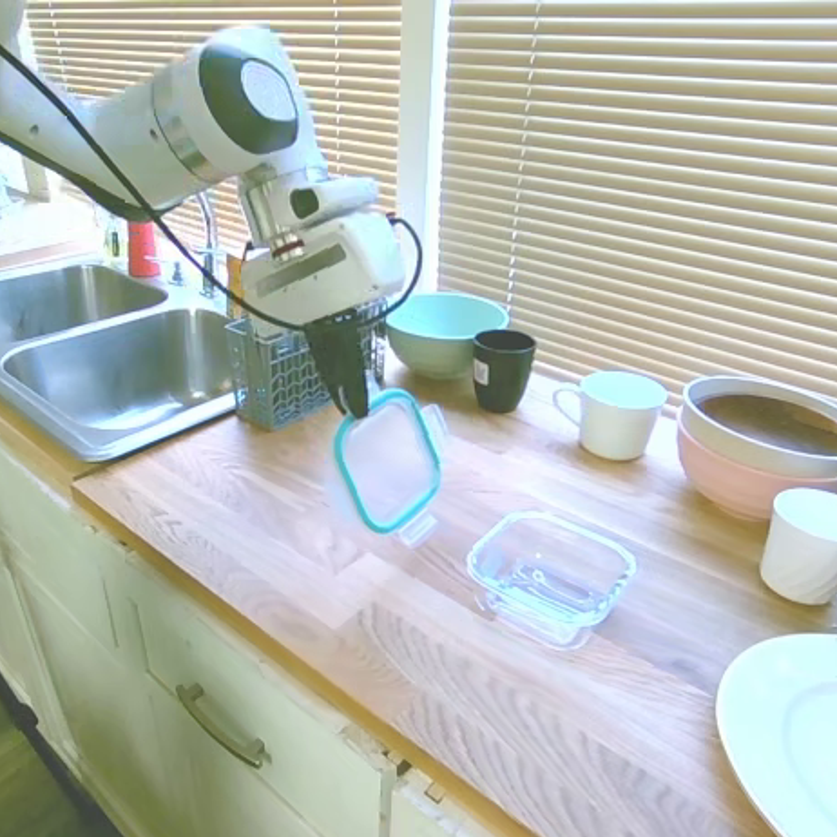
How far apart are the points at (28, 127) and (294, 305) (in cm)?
26.1
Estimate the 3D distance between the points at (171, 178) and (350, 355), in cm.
21.5
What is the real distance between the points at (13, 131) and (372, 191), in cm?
27.4
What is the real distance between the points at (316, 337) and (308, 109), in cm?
20.1
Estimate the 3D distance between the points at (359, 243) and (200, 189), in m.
0.139
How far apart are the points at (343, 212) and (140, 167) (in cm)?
16.3
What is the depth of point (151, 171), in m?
0.565
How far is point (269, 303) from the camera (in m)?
0.707
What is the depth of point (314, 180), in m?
0.624
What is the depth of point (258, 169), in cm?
61.3
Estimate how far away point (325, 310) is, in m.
0.648
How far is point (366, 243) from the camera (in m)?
0.584
